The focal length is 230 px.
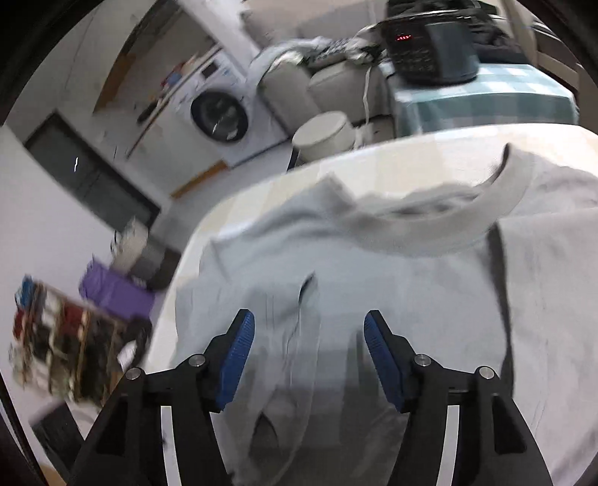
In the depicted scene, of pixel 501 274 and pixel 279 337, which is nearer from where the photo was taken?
pixel 501 274

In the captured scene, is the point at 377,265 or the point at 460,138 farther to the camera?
the point at 460,138

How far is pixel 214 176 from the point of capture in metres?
2.190

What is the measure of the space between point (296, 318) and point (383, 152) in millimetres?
200

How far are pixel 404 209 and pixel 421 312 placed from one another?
0.252 feet

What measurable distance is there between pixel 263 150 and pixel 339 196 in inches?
69.21

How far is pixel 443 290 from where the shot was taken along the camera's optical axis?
12.1 centimetres

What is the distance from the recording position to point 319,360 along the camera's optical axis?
0.139 m

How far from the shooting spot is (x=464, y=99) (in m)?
0.381

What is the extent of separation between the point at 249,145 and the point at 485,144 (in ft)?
5.906

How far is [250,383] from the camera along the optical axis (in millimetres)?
148

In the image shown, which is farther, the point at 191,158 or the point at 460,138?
the point at 191,158

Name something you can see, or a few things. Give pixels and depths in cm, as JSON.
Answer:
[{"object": "shirt", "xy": [392, 285], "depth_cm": 14.3}]

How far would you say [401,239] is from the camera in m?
0.152

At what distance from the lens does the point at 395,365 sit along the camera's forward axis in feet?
0.231

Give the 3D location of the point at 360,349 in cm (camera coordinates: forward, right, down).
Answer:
(13.0, 3.8, 6.6)

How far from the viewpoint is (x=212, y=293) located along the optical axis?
23.0 centimetres

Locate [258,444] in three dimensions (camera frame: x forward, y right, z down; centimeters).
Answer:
(11.7, -3.2, 14.3)
